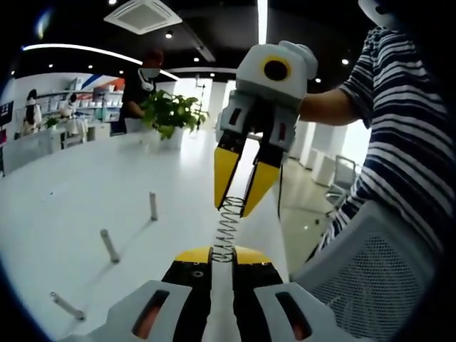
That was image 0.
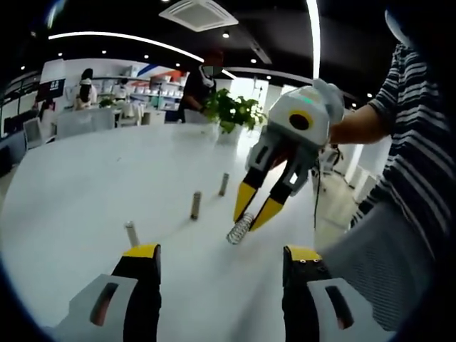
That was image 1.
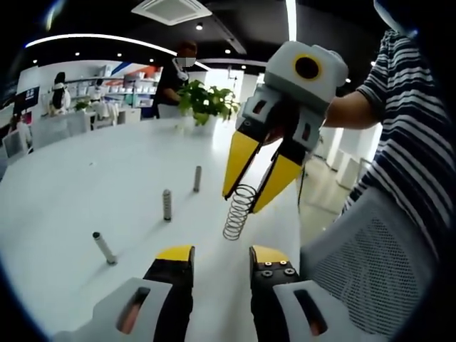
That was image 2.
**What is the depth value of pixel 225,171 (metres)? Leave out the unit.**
0.452

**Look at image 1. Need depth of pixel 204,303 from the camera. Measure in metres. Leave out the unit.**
0.129

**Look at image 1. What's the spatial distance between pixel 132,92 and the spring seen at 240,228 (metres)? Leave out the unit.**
4.890

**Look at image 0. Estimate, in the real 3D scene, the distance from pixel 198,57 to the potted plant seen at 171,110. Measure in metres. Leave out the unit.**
4.451

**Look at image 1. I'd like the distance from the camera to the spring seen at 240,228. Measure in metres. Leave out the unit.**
0.162

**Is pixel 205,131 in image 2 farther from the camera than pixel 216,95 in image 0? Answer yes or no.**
No.

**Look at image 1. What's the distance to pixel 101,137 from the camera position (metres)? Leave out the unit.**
0.610

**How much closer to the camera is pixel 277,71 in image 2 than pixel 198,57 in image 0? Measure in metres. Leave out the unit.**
3.422

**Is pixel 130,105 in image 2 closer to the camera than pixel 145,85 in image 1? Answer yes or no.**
Yes.

